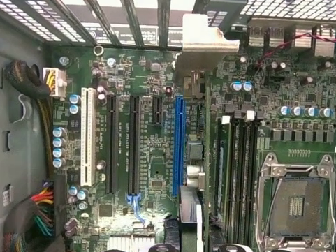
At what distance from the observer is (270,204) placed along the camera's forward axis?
10.03 inches

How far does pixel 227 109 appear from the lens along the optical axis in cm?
24.9

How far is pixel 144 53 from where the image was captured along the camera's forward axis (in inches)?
9.98

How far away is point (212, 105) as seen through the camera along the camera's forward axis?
0.254 meters

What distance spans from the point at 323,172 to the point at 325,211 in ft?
0.128

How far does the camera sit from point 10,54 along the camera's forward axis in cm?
19.7

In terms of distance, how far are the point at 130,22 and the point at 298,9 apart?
122mm

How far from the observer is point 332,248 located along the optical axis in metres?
0.258

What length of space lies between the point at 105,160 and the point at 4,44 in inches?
4.69

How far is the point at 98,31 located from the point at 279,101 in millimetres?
170

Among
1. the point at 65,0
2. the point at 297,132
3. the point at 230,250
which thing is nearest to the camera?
the point at 230,250

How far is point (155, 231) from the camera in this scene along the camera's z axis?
255mm

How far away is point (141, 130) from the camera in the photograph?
10.01 inches

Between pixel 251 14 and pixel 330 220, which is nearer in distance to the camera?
pixel 251 14

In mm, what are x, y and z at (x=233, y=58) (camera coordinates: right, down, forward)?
(60, -62, 254)

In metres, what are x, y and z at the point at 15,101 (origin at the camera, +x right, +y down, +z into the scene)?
(-0.112, -0.018, 0.206)

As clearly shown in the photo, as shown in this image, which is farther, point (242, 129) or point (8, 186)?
point (242, 129)
